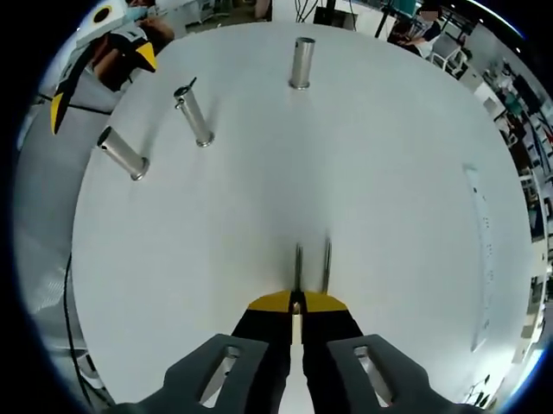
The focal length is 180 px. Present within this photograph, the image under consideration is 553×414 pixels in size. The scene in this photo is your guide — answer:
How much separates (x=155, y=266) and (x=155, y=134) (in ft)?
0.47

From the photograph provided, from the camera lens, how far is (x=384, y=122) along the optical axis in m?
0.18

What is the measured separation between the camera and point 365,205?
0.14 meters

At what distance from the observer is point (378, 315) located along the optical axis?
12.0 cm

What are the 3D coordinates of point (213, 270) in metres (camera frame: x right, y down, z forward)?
(-0.055, 0.043, 0.123)

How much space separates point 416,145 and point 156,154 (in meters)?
0.29

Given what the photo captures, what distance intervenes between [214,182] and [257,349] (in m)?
0.13

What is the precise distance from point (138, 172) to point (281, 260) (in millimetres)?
163

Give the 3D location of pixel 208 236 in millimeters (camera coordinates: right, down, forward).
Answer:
(-60, 19, 130)

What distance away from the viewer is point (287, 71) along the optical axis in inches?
7.54

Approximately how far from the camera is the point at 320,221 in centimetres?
13.9

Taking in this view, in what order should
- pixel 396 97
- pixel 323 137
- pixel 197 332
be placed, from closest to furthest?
pixel 197 332 → pixel 323 137 → pixel 396 97

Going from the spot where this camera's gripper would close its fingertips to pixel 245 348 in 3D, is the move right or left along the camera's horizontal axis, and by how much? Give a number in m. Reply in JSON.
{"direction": "left", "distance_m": 0.020}

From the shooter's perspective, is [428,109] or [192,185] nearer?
[192,185]

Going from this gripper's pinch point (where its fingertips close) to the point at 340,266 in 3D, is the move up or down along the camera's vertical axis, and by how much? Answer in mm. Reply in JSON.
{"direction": "up", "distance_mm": 21}

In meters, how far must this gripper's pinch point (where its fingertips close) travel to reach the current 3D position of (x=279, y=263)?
0.03

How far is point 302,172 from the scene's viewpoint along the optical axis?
0.15 m

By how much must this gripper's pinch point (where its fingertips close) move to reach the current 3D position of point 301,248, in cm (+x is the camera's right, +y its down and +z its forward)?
(0.6, -3.5, 0.7)

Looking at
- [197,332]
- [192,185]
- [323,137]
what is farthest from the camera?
[323,137]

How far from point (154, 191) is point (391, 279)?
0.735 ft

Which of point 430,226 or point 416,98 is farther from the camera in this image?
point 416,98

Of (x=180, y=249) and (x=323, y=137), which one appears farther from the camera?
(x=323, y=137)

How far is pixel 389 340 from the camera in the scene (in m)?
0.11

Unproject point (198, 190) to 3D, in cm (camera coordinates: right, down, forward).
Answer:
(-7.4, -1.8, 13.9)

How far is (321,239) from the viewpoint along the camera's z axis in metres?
0.14

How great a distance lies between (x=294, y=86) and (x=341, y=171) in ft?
0.40

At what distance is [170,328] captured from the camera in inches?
4.16
